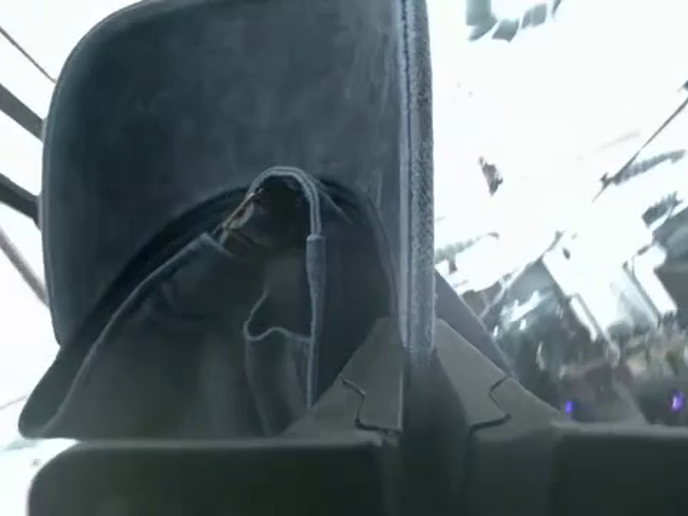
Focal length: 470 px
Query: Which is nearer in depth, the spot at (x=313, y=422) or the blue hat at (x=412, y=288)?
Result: The spot at (x=313, y=422).
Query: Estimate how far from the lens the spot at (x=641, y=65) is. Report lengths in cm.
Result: 268.3 cm.
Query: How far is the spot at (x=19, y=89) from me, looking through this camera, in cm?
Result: 110.3 cm.
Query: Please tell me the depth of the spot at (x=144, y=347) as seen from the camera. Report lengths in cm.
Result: 17.1 cm.
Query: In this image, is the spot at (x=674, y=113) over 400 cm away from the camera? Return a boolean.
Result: False
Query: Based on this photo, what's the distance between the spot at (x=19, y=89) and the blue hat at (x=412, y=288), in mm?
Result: 1335 mm.
